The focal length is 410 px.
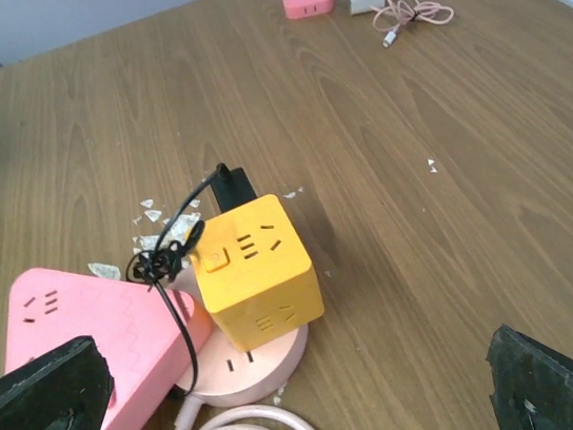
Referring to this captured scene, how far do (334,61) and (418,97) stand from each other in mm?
114

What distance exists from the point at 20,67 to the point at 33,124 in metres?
0.161

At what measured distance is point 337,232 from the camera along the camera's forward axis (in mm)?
326

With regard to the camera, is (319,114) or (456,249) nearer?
(456,249)

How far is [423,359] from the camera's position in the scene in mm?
257

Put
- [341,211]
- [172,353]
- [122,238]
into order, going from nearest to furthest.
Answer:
1. [172,353]
2. [341,211]
3. [122,238]

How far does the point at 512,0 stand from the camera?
48.0 centimetres

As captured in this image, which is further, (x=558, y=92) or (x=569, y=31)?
(x=569, y=31)

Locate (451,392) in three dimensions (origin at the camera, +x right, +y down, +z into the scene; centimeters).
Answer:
(9.9, 10.6, 24.3)

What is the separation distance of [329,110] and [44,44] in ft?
1.683

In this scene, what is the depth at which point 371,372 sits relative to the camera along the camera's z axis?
25.8 cm

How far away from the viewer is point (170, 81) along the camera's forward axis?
19.67 inches

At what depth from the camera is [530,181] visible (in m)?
0.322

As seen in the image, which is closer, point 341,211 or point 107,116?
point 341,211

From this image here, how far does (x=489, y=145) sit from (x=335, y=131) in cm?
13.8

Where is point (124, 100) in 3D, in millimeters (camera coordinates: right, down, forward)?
(-192, -136, 493)

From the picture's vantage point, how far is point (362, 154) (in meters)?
0.372

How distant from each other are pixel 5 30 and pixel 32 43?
3.5cm

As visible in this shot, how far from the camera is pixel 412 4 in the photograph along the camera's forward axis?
1.685ft

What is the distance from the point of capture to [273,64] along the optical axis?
484 mm

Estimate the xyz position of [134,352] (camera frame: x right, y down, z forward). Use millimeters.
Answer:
(-85, 77, 231)

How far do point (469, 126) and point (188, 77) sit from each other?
0.325 m

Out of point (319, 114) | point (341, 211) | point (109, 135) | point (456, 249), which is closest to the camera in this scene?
point (456, 249)
